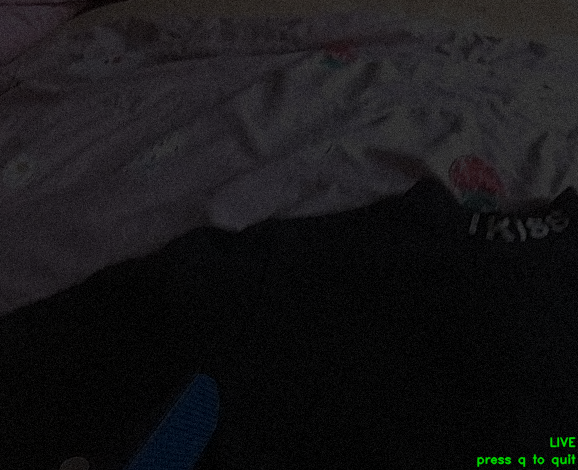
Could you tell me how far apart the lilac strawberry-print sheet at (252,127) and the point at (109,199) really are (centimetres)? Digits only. 14.7
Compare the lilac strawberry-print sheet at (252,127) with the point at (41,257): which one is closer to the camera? point at (41,257)
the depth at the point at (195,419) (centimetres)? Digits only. 10.4
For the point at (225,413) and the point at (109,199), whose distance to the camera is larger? point at (109,199)
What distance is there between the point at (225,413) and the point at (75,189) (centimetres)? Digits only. 23.6
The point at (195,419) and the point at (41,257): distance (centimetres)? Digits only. 26.7
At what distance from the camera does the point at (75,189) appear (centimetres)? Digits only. 35.3
